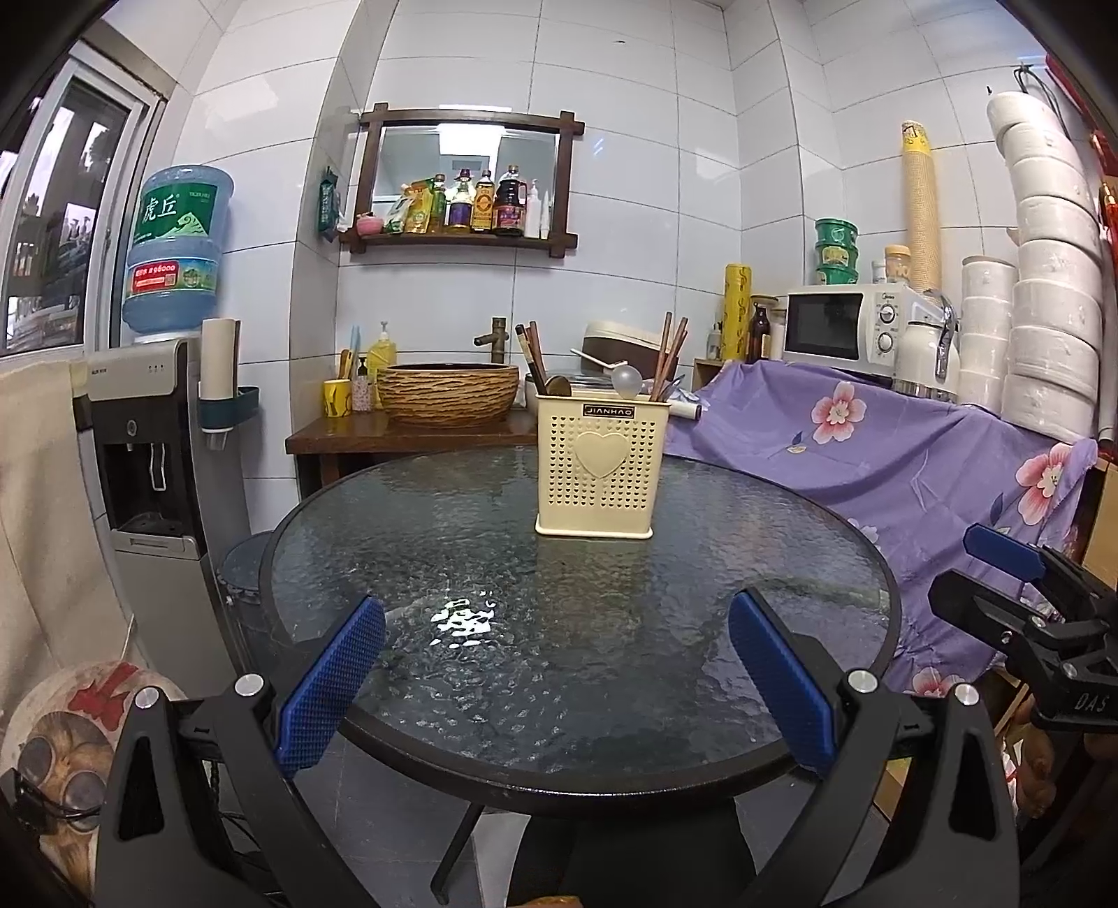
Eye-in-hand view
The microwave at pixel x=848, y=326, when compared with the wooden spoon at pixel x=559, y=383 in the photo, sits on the right.
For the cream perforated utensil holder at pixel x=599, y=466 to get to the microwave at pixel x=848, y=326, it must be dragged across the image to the right.
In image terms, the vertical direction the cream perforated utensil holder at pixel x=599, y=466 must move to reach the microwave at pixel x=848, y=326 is up.
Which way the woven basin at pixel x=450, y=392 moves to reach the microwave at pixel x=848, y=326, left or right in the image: right.
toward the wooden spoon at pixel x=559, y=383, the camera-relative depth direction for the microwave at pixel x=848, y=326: closer
